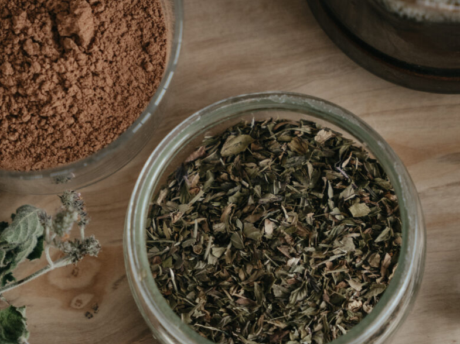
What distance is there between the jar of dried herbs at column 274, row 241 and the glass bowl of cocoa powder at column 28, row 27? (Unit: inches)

3.1

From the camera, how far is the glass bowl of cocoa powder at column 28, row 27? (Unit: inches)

15.4

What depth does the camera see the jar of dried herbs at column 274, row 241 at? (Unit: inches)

15.1

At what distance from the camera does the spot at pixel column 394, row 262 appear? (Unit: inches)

15.1

